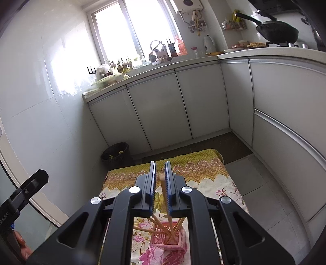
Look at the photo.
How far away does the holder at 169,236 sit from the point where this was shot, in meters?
0.259 m
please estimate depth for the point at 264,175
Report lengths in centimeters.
62.3 cm
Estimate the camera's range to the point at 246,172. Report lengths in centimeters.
72.4 cm
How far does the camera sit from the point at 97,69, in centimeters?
125.1 cm
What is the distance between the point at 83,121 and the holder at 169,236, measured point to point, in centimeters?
98.1 cm
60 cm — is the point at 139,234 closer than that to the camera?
yes
